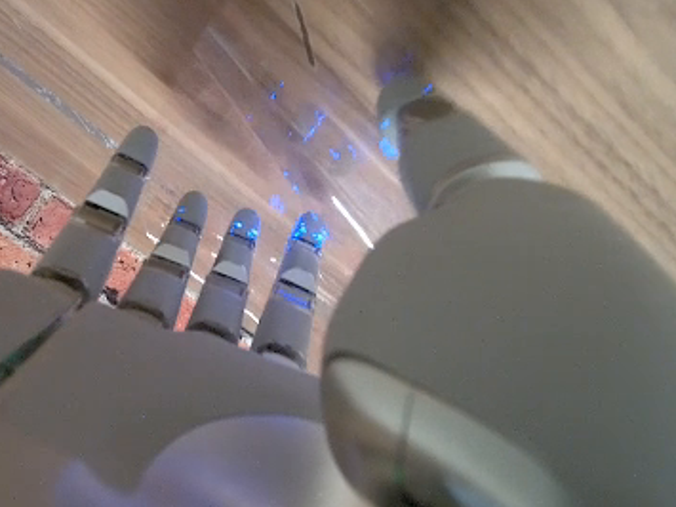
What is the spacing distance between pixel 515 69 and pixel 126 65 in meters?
0.16

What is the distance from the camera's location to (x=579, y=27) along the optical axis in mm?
104

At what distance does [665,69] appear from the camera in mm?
106

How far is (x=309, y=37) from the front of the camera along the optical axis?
0.430 feet

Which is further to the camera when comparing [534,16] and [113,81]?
[113,81]

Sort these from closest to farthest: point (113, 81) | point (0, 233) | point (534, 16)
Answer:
point (534, 16) → point (113, 81) → point (0, 233)

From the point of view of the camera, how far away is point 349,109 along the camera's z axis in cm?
15.0

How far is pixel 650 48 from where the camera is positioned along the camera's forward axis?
4.07 inches

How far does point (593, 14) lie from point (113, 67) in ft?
0.62

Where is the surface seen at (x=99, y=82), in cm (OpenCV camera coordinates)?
(-12.9, -8.6, 20.4)

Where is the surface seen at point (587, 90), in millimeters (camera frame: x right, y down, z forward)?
(57, -36, 115)

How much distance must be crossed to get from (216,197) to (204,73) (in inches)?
3.99

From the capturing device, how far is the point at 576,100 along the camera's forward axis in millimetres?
119

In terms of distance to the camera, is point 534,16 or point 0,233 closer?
point 534,16

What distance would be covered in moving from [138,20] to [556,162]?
6.08 inches

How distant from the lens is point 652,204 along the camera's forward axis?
13.7 centimetres

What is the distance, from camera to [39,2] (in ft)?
0.55

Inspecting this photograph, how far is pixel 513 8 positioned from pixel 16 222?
0.53m

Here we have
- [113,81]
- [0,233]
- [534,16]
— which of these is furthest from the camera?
[0,233]

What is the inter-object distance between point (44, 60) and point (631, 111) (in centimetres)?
26.2

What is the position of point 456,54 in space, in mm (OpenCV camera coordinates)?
(30, -49, 119)

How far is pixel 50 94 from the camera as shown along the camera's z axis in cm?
24.2
